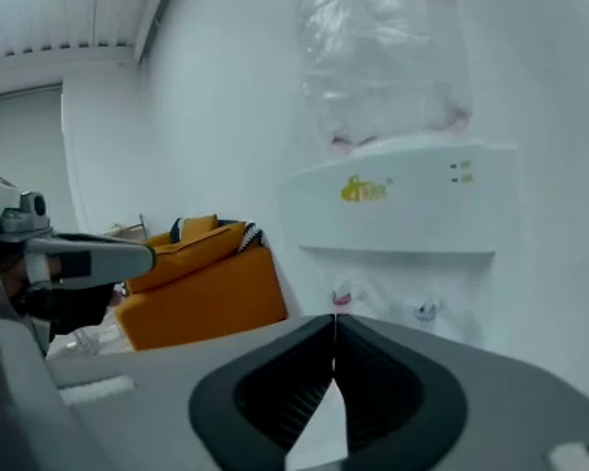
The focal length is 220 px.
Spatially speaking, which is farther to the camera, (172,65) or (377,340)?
(172,65)

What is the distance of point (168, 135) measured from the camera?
6.060ft

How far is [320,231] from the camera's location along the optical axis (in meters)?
0.297

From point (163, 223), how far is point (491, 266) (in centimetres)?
304.6

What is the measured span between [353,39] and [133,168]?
12.193ft

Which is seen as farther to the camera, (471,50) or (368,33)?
(471,50)

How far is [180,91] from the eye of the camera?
1.459 meters

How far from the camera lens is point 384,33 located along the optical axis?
7.85 inches

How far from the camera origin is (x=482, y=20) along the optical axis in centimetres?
23.4

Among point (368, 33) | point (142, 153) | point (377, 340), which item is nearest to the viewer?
point (377, 340)

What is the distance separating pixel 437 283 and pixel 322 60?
13.20 inches

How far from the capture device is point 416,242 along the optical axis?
0.210 metres

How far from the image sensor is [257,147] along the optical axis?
947mm

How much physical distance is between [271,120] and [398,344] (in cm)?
91.2

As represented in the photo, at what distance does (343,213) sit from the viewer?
26.2 centimetres

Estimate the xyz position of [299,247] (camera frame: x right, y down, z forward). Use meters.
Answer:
(0.007, 0.018, 0.344)

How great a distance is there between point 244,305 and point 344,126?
1.005 m

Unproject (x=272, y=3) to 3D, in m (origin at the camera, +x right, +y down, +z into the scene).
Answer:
(-0.131, -0.890, 0.628)

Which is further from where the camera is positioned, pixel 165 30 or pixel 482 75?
pixel 165 30

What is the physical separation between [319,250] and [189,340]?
90.5 cm

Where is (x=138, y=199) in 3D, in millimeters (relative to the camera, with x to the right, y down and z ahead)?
(-2368, -471, 3158)

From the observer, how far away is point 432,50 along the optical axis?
0.624 feet

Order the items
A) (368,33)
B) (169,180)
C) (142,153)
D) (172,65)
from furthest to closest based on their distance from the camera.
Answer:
(142,153) > (169,180) > (172,65) > (368,33)
